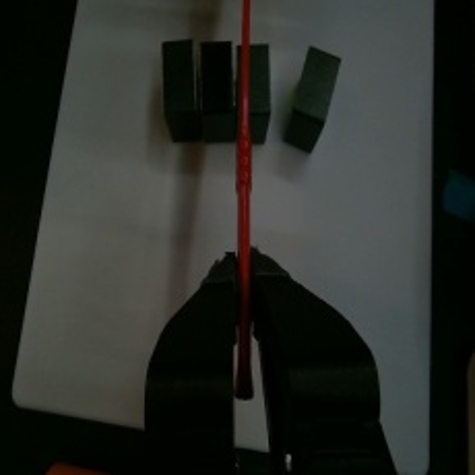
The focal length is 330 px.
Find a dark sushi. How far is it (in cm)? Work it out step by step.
Position in the image: (211, 87)
Endpoints: (201, 91), (232, 91)
Size in the image = 232 − 201 = 31 px
True size ≈ 1.8 cm
Distance = focal length × true size ÷ size in the image = 330 × 1.8 ÷ 31 = 19.2 cm
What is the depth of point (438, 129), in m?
0.224
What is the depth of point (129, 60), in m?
0.233
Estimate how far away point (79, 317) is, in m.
0.204
